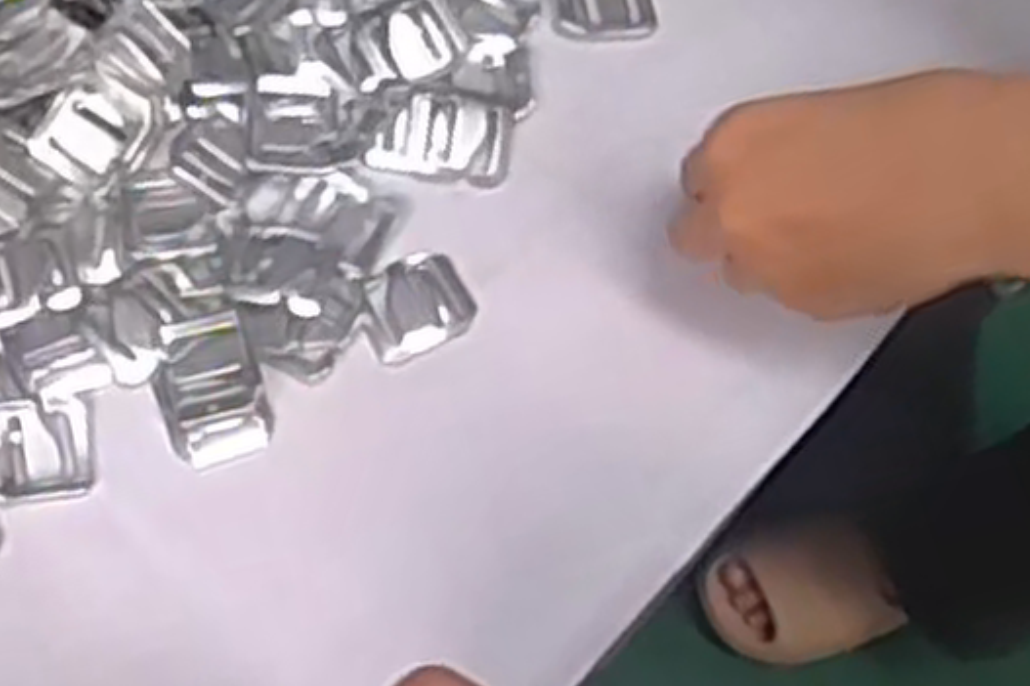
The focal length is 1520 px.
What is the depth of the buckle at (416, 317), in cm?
48.2
